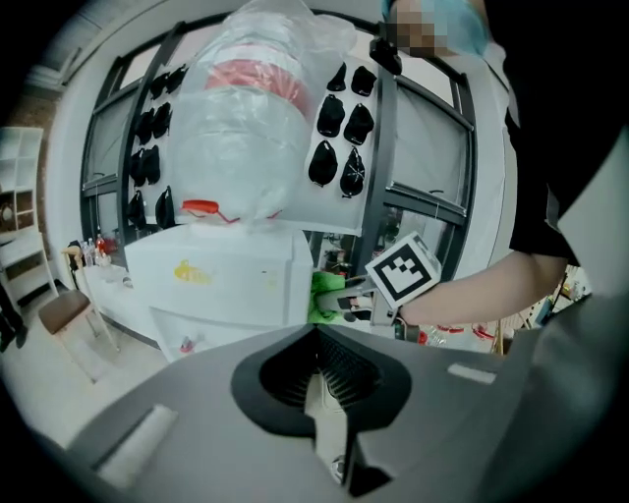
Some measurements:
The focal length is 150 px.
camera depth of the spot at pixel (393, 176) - 29in
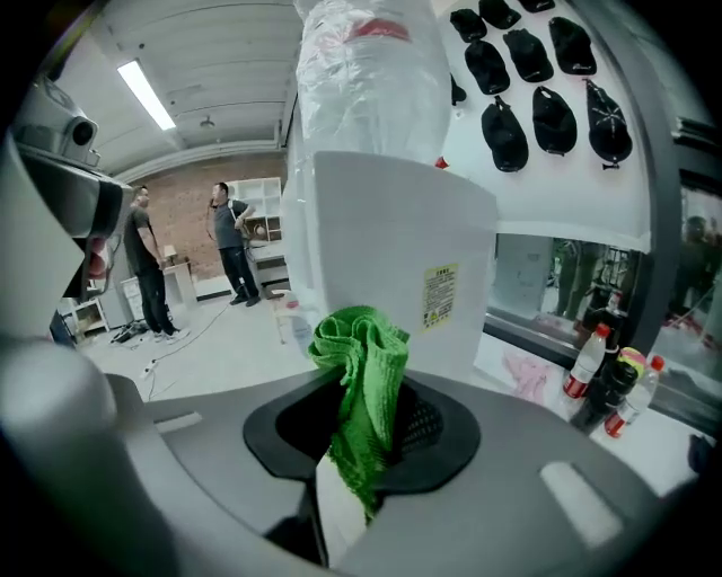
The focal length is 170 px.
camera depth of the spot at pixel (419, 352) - 7in
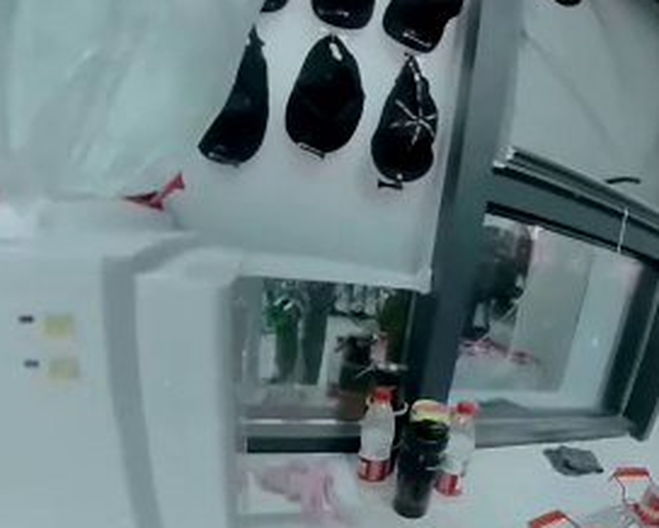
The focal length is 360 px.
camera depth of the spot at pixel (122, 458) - 4in
